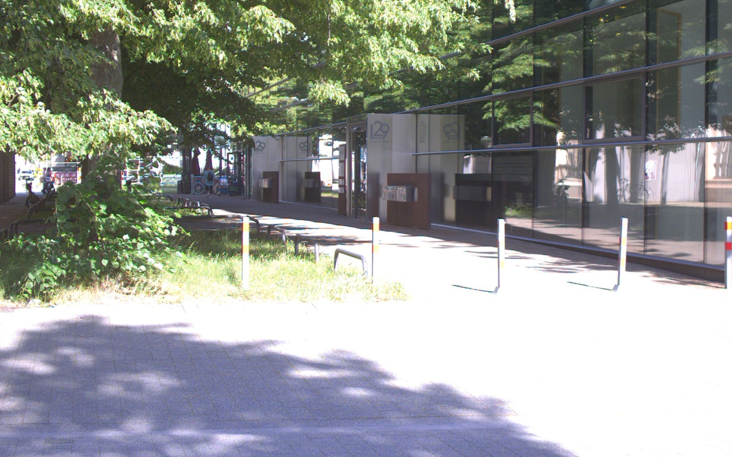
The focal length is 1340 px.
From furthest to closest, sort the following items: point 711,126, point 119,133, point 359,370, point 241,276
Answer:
point 711,126, point 241,276, point 119,133, point 359,370

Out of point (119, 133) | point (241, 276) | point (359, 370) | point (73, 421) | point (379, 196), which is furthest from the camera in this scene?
point (379, 196)

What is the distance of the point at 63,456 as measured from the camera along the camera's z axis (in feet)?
25.7

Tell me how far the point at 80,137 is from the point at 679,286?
8.22 meters

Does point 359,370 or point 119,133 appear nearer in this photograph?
point 359,370

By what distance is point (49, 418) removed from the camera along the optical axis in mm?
8970

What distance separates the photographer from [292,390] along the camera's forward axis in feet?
33.4

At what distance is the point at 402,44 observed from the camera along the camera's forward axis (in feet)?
55.0

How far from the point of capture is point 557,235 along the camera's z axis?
27.4m

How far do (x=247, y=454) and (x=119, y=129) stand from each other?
5462 millimetres

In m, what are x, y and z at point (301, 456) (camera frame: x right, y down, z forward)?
(-0.38, 1.34, 7.98)

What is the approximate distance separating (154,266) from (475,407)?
593cm

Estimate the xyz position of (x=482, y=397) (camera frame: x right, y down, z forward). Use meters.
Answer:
(0.87, 1.26, 10.04)

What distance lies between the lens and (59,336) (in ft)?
40.7

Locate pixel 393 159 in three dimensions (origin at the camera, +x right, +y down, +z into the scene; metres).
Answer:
(0.68, -1.71, 33.34)

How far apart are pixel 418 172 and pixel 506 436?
2484 cm

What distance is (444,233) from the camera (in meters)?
27.7

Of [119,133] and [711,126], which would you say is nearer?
[119,133]

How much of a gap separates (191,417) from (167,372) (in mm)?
1680

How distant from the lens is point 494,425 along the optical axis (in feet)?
30.4

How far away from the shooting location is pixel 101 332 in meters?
12.8

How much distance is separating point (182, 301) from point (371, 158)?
66.9 feet

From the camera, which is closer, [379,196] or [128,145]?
[128,145]
